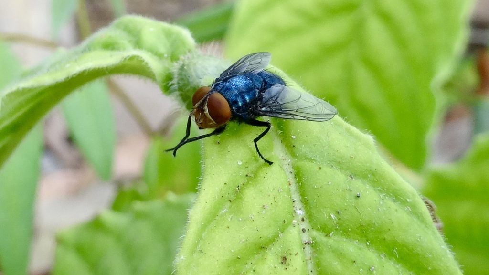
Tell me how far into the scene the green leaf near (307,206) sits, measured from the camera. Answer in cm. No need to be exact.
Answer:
4 cm.
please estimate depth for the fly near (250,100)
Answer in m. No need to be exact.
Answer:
It's about 0.05 m away.
